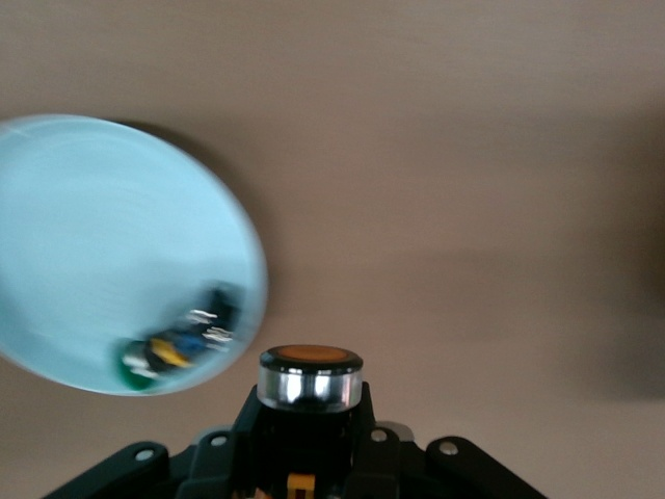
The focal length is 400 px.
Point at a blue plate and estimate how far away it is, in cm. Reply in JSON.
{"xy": [118, 229], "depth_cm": 24.7}
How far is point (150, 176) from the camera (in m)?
0.235
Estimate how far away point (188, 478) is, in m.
0.093
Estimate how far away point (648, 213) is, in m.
0.265
